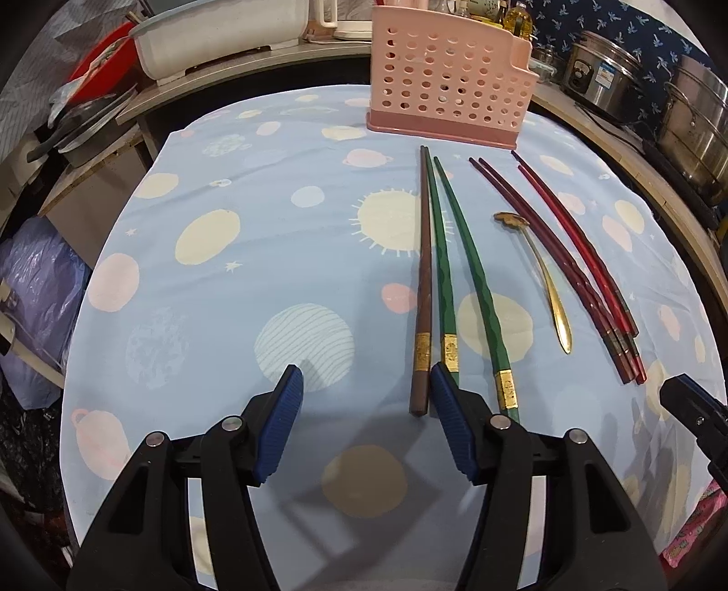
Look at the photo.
Question: checking depth order, the spot at pixel (x=128, y=319) or the spot at pixel (x=590, y=248) nearer the camera?
Answer: the spot at pixel (x=128, y=319)

Question: Of the spot at pixel (x=331, y=226) and the spot at pixel (x=364, y=128), which is a longer way from the camera?
Answer: the spot at pixel (x=364, y=128)

Question: Based on this photo, what's the distance between the spot at pixel (x=331, y=226) and the spot at pixel (x=590, y=248)?
Answer: 8.4 inches

